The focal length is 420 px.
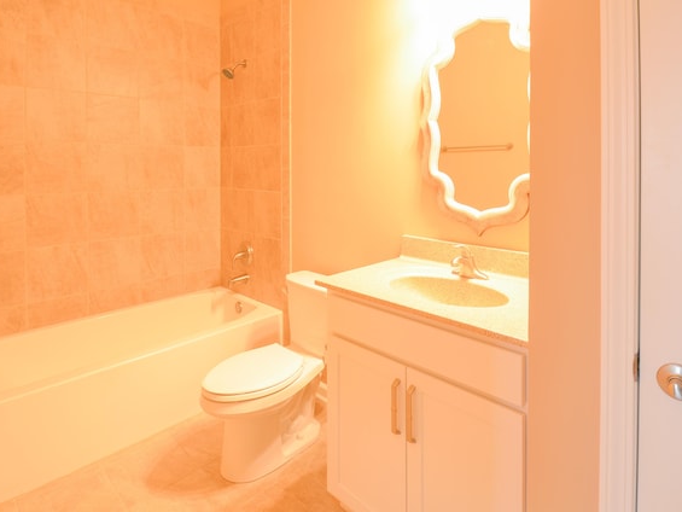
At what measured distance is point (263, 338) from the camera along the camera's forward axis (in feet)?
8.35

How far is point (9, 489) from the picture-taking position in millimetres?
1643

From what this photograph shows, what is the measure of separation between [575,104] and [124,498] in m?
2.02

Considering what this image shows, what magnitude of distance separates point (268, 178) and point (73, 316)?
1414 mm

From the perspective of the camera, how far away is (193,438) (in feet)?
6.78

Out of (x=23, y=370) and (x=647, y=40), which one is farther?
(x=23, y=370)

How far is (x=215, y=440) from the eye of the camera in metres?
2.06

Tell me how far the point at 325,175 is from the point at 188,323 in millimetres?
1445

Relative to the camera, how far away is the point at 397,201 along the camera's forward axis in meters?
1.96

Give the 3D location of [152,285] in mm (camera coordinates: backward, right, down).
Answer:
(-2734, -1247, 195)

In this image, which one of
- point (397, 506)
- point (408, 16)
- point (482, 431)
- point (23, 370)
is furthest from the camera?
point (23, 370)

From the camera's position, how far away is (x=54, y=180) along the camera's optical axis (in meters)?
2.28

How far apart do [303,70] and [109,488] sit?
2232 millimetres

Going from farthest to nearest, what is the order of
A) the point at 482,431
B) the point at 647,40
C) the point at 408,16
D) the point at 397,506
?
the point at 408,16
the point at 397,506
the point at 482,431
the point at 647,40

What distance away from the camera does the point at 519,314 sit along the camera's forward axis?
3.80ft

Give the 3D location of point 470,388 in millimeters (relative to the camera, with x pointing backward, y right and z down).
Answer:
(-1123, 344, 353)

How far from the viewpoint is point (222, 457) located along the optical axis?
1.82 meters

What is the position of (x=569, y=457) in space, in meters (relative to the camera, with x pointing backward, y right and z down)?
(-0.90, 0.49, 0.43)

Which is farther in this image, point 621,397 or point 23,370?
point 23,370

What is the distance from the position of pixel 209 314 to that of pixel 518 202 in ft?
7.17

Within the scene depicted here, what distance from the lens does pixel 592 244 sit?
0.84 metres

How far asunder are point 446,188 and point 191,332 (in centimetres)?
201
